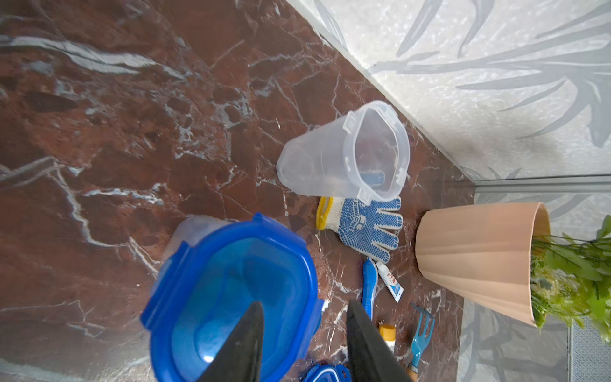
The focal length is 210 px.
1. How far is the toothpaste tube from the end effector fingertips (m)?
0.392 meters away.
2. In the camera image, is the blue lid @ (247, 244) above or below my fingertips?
In the camera image, the blue lid @ (247, 244) is above the fingertips.
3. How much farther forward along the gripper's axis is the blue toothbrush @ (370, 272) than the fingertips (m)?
Around 0.207 meters forward.
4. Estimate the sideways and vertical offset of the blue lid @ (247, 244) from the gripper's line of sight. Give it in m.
Shift it 0.029 meters to the left and 0.014 meters up.
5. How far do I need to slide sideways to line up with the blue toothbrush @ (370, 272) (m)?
0.115 meters to the right, more or less.
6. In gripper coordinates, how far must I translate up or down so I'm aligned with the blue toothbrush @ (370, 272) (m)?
The TCP, moving up or down in the gripper's frame to center on the blue toothbrush @ (370, 272), needs to go 0.197 meters down.
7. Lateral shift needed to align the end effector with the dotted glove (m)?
Roughly 0.094 meters to the right.
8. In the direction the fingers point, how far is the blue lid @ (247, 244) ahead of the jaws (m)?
The blue lid @ (247, 244): 0.025 meters.
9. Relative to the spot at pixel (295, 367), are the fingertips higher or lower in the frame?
In the frame, the fingertips appear higher than the spot at pixel (295, 367).
